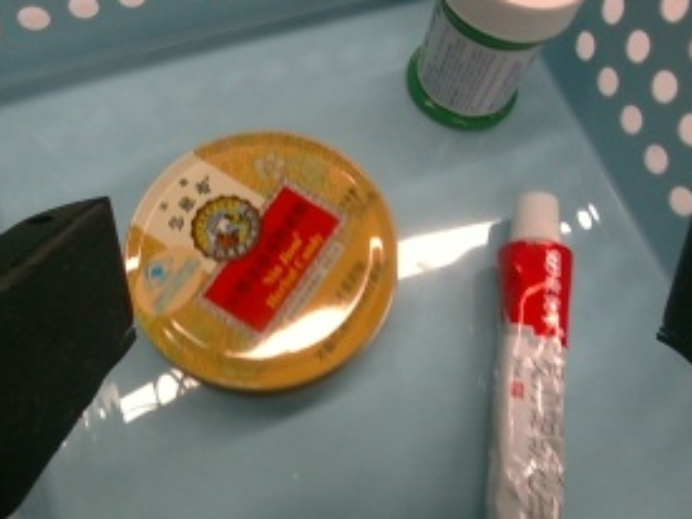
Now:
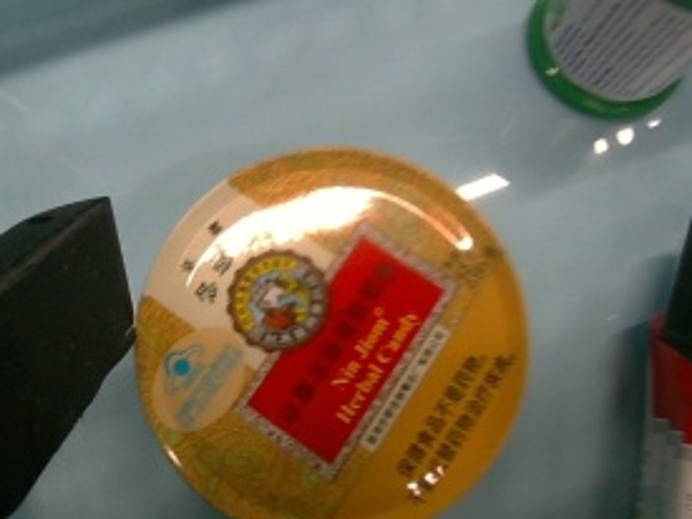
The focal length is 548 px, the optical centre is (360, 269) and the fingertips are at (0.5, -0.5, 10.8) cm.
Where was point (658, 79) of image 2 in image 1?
[488, 98]
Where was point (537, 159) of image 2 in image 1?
[419, 155]
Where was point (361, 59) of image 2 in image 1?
[290, 90]
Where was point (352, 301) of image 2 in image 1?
[277, 228]
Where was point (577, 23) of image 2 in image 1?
[432, 61]
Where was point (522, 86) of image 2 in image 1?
[406, 109]
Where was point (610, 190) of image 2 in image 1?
[468, 176]
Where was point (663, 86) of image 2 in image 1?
[497, 105]
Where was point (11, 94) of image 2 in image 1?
[31, 111]
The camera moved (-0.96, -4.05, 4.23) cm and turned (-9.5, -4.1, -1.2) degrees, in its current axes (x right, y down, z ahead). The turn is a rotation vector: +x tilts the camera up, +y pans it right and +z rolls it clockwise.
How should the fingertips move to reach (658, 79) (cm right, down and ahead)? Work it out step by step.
Same point in image 1: (488, 98)
Lens distortion: small
With the camera's turn undone = (488, 98) rotated by (9.5, 4.1, 1.2) degrees = (546, -10)
Parallax in x = 546 − 658 = -112 px
Pixels from centre = 546 − 360 = 186 px
Depth = (focal length × move right − pixels from centre × move ahead) / parallax = (548 × (-0.96) − 186 × 4.23) / (-112) = (-526.08 − 786.78) / (-112) = -1312.86 / (-112) = 11.7 cm
Right of the camera = (x − centre x) × depth / focal length = (658 − 360) × 11.7 / 548 = 6.4 cm
Down from the camera = (y − centre y) × depth / focal length = (79 − 269) × 11.7 / 548 = -4.1 cm
Offset = (right, down, depth) − fingertips = (6.4, -4.1, 11.7) − (0.5, -0.5, 10.8) = (5.9, -3.6, 0.9) cm
Between the fingers? no
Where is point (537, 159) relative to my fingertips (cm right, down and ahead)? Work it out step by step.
Same point in image 1: (419, 155)
Lens distortion: small
With the camera's turn undone = (419, 155) rotated by (9.5, 4.1, 1.2) degrees = (467, 56)
Parallax in y = 56 − 159 = -103 px
Pixels from centre = 56 − 269 = -213 px
Depth = (focal length × move down − pixels from centre × move ahead) / parallax = (548 × (-4.05) − (-213) × 4.23) / (-103) = (-2219.4 − (-900.99)) / (-103) = -1318.41 / (-103) = 12.8 cm
Right of the camera = (x − centre x) × depth / focal length = (537 − 360) × 12.8 / 548 = 4.1 cm
Down from the camera = (y − centre y) × depth / focal length = (159 − 269) × 12.8 / 548 = -2.6 cm
Offset = (right, down, depth) − fingertips = (4.1, -2.6, 12.8) − (0.5, -0.5, 10.8) = (3.6, -2.1, 2.0) cm
Between the fingers? no
